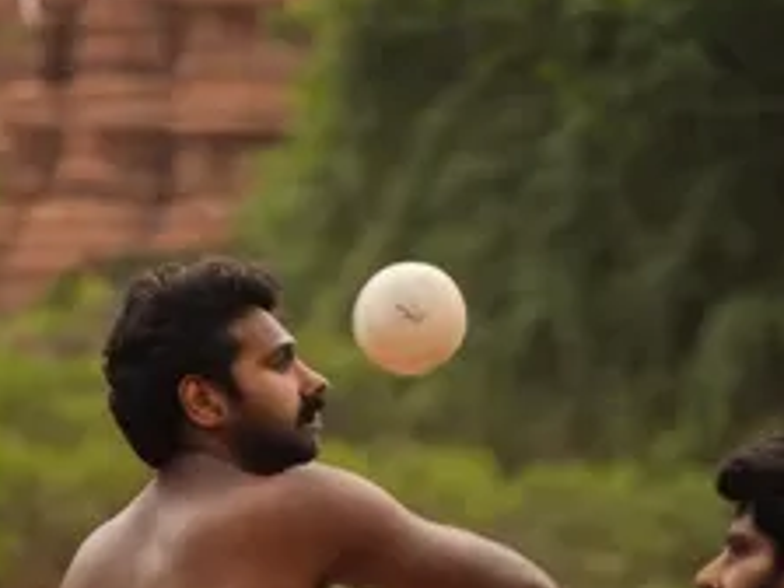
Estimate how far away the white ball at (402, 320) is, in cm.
656.6
